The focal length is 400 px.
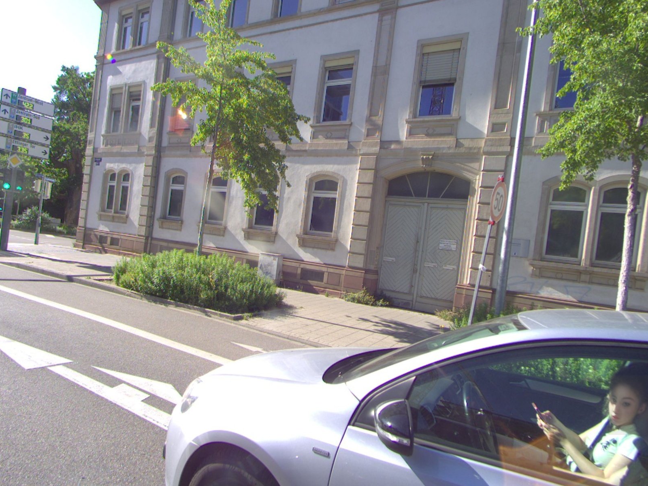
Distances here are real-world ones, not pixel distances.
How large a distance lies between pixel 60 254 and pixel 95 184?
14.8ft

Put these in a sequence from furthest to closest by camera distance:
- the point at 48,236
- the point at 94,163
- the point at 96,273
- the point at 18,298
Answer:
the point at 48,236 > the point at 94,163 > the point at 96,273 > the point at 18,298

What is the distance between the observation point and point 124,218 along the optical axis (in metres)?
17.8

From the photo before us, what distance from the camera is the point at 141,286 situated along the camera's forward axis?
923 centimetres

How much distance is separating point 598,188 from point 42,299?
12381mm

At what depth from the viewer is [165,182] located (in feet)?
55.9

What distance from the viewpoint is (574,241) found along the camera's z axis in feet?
33.4

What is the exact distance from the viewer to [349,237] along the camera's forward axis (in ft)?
42.1

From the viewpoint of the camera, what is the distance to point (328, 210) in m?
13.5

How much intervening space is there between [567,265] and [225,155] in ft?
29.9

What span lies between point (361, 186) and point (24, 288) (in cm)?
912

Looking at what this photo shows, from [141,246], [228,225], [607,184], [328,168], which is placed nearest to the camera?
[607,184]

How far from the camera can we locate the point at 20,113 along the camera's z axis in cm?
1498

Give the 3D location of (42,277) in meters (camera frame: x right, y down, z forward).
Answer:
(-7.50, 0.88, 10.28)

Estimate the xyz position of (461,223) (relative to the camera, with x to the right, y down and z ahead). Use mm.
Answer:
(3929, -541, 11672)

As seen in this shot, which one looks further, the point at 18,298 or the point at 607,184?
the point at 607,184

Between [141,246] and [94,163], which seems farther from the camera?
[94,163]

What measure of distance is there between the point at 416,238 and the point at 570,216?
3.91 meters

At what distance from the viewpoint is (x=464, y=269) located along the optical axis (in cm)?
1112

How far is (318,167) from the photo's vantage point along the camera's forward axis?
44.3ft

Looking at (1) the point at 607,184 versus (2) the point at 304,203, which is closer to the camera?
(1) the point at 607,184

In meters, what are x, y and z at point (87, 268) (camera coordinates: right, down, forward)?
(-7.41, 0.78, 12.16)

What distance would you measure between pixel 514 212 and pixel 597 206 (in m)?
3.77
